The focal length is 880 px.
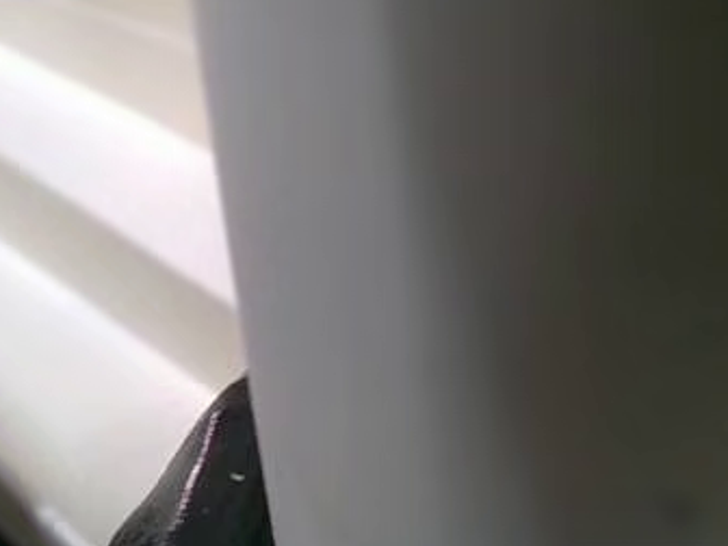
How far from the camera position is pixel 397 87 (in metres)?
0.053

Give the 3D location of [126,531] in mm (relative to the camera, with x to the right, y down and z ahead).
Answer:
(-17, 19, 66)

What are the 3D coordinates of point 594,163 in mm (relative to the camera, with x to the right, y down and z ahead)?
(13, -6, 50)

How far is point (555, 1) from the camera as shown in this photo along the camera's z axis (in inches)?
1.90

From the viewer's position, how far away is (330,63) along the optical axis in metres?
0.056

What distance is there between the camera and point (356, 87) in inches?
2.17

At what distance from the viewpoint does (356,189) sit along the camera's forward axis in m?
0.058

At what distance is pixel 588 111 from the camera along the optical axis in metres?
0.050

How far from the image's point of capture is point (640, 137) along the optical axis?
0.049 meters

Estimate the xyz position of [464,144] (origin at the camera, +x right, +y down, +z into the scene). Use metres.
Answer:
(0.006, -0.008, 0.053)

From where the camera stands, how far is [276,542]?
65mm

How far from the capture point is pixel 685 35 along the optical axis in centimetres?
4.7
